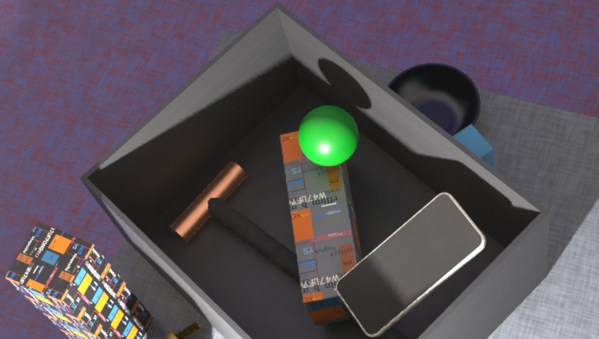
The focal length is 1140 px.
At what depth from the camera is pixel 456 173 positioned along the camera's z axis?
4.040 ft

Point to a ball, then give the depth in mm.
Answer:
(328, 135), 1222 mm

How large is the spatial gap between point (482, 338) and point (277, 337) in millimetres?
230

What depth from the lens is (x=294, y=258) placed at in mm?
1302

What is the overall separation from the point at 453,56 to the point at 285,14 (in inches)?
39.42

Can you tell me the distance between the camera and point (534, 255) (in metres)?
1.178

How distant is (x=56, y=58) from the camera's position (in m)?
2.403

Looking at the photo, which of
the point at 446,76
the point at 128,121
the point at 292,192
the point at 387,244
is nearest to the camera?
the point at 387,244

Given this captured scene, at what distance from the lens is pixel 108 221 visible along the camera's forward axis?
7.213 ft

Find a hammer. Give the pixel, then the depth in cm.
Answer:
[243, 228], 133.1 cm

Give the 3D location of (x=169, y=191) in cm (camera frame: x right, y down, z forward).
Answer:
(-15.6, 2.7, 137.0)

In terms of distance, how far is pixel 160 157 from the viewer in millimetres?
1310

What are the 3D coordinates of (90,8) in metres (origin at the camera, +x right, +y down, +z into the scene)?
(-0.452, -0.348, 2.450)

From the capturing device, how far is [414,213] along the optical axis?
132.9cm

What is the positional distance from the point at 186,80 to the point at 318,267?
3.818ft

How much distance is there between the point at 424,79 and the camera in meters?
1.394

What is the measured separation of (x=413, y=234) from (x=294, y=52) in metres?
0.309

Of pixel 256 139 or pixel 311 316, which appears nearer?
pixel 311 316

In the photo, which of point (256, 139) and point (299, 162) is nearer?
point (299, 162)
